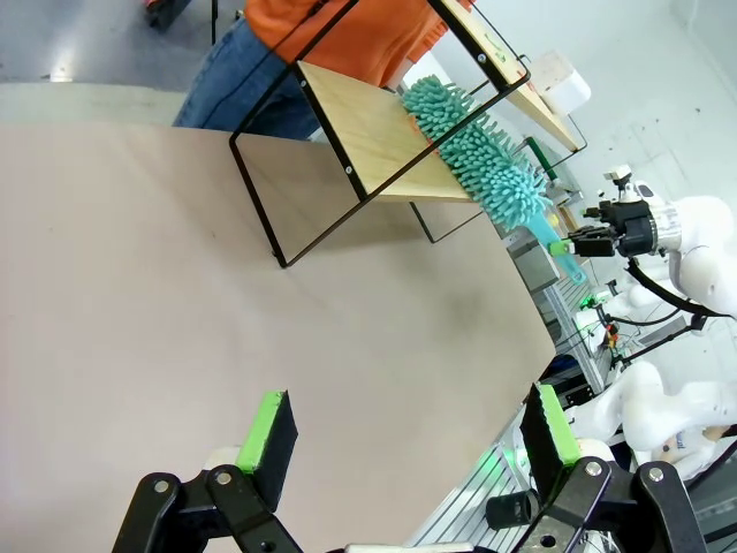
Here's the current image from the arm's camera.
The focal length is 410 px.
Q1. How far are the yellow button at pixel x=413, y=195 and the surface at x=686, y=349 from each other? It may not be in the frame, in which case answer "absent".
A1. absent

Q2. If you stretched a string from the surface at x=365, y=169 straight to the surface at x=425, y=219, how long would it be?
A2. 464mm.

